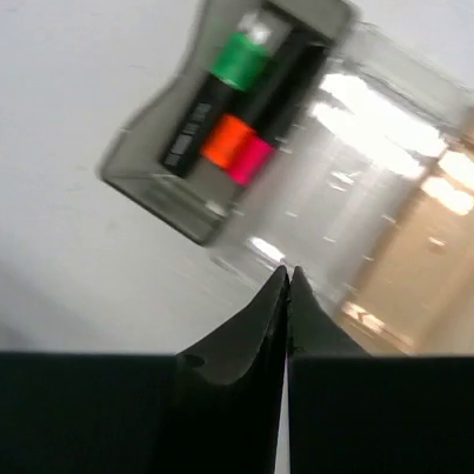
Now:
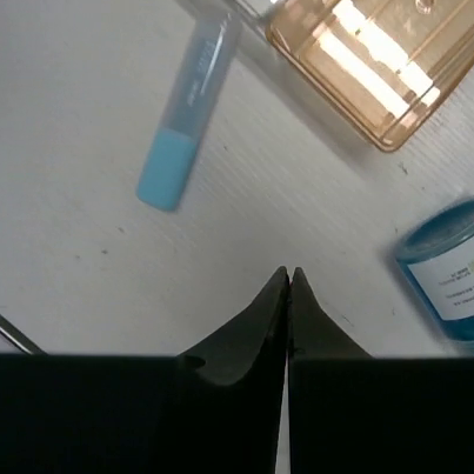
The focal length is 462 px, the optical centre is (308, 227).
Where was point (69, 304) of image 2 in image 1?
out of view
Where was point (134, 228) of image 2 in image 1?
hidden
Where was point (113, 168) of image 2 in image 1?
hidden
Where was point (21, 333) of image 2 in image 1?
out of view
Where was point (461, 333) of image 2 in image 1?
out of view
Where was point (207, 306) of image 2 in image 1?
out of view
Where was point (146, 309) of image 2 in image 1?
out of view
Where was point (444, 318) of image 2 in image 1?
out of view
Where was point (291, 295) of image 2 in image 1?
on the gripper
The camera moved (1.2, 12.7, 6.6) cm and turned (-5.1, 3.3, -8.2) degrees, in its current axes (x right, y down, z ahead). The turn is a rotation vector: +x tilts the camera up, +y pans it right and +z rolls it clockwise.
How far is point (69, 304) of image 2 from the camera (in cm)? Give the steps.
Match in image 1: out of view, so can't triangulate
Depth ≈ 29.9 cm
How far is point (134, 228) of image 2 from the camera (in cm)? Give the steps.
Match in image 1: hidden, so can't triangulate
Depth ≈ 28.8 cm
